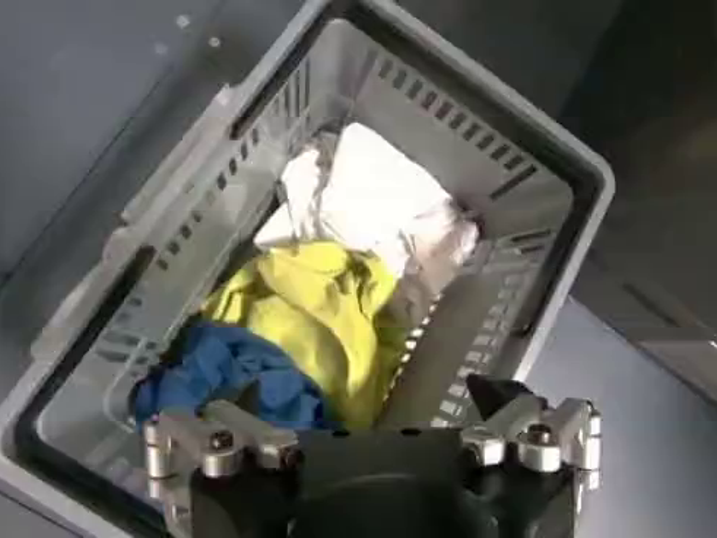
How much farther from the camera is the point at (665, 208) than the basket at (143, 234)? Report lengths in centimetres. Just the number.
9.4

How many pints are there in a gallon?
Eight pints

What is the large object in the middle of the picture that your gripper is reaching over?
A plastic laundry basket

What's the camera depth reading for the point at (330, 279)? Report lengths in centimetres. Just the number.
46.5

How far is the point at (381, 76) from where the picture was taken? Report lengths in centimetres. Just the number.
42.1

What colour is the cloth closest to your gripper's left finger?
The cloth nearest the left finger is blue.

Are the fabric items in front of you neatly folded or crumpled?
They are crumpled in a loose heap.

